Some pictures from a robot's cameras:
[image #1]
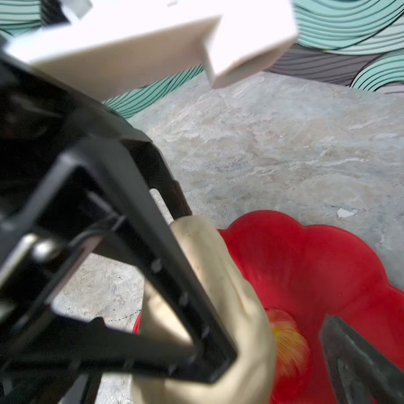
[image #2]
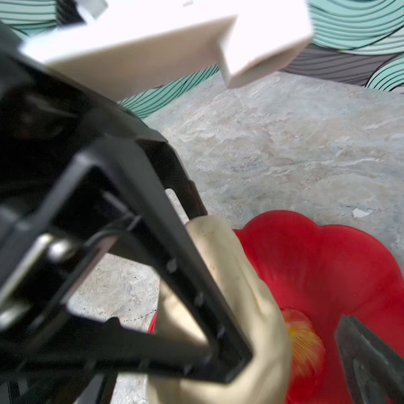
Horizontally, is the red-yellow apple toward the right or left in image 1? right
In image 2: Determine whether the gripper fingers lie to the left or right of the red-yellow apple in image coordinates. left
